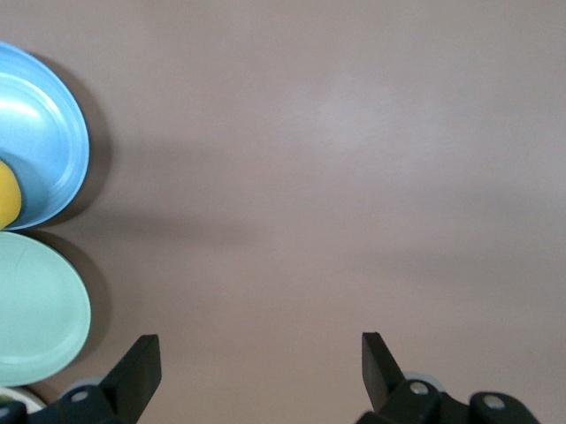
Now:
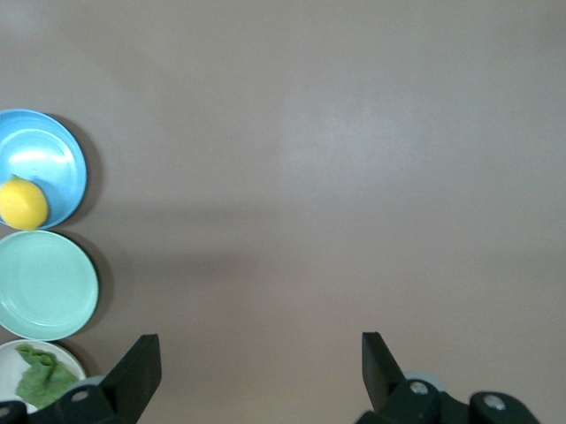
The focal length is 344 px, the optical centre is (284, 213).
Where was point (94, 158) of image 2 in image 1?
[99, 131]
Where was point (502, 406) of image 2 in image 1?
on the gripper
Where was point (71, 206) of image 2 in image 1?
[60, 199]
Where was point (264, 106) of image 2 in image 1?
[358, 91]
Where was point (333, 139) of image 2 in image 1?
[436, 149]
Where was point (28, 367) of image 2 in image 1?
out of view
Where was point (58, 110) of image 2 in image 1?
[47, 48]
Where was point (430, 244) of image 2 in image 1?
[516, 287]
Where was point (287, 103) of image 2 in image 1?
[388, 93]
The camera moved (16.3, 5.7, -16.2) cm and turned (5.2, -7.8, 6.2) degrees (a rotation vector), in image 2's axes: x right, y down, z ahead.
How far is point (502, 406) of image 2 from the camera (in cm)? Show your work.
Match in image 1: it moves with the camera, so can't triangulate
Depth by eye ≈ 9.2 cm
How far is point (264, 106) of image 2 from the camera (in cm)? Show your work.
Match in image 1: (358, 91)
Lens distortion: small
Without the rotation = (358, 91) rotated by (-5.2, 7.8, -6.2) degrees = (393, 112)
Shift in x = 393 - 264 = 129 px
Pixels from centre = 393 - 284 = 109 px
Depth = (focal length · move right - pixels from centre · move ahead) / shift = (344 · 16.3 - 109 · (-16.2)) / 129 = (5607.2 - (-1765.8)) / 129 = 7373 / 129 = 57.2 cm
